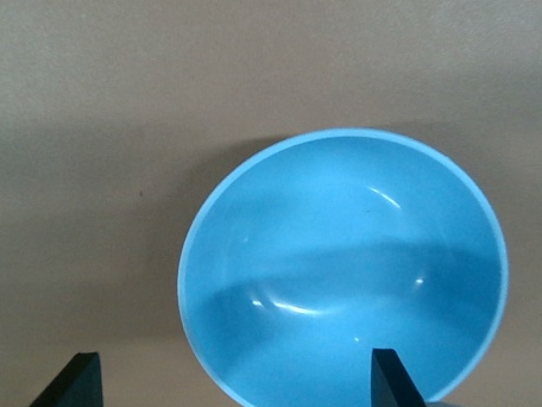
Point 168,406 from point 479,287, distance (cm)? Digits only. 18.2
Which object lies further away from the lens, point 188,66 or point 168,406? point 168,406
Point 30,400 is further than point 29,83 by how much (cm)? Digits only. 4.8
Taking depth into account, what's the distance between point 188,66 and point 30,400 (cm)? Digits only. 20.8
What is the direct line distance between point 460,47 and point 246,49 (cm)? Digits only. 10.2
